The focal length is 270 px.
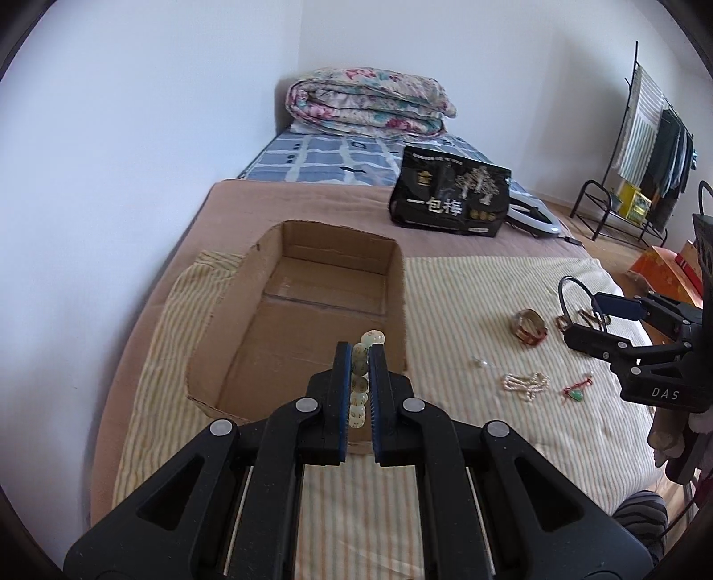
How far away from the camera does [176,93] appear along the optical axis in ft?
0.984

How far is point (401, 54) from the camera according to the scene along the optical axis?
3.818ft

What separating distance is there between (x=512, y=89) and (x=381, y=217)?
1.665 metres

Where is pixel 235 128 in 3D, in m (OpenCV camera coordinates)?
(-0.328, -0.410, 0.603)

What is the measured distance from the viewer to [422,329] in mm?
331

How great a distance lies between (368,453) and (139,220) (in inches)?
16.22

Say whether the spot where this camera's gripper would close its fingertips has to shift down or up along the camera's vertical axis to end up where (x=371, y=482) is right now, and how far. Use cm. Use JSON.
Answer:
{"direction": "down", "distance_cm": 14.4}

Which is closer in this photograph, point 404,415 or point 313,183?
point 404,415

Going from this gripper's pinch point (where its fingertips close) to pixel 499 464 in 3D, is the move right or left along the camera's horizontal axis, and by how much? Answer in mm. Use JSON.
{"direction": "right", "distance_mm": 34}

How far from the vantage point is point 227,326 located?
0.252 m

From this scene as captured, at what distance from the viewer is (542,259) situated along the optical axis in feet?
1.589

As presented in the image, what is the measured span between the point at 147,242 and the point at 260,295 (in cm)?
21.1

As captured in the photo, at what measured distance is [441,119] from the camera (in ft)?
3.424

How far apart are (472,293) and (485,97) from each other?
1.649 metres

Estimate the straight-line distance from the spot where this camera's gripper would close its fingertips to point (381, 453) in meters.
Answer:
0.070

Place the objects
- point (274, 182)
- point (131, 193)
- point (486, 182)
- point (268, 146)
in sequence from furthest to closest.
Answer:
point (268, 146), point (274, 182), point (486, 182), point (131, 193)

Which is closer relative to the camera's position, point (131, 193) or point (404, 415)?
point (404, 415)

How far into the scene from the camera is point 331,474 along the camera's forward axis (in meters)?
0.199

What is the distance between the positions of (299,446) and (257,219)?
18.78 inches

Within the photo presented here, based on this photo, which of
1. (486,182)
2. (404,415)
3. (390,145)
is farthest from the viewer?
(390,145)

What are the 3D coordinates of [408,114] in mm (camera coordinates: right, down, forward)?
(226, -736, 1038)

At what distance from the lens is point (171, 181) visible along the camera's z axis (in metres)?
0.366

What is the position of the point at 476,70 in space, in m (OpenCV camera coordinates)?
(0.735, -1.301, 1.204)

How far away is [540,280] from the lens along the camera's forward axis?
43.3cm

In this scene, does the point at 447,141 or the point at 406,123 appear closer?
the point at 406,123

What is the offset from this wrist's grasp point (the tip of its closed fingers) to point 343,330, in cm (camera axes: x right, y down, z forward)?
(-1.6, 2.1, 18.0)

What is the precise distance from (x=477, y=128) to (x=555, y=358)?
169.4cm
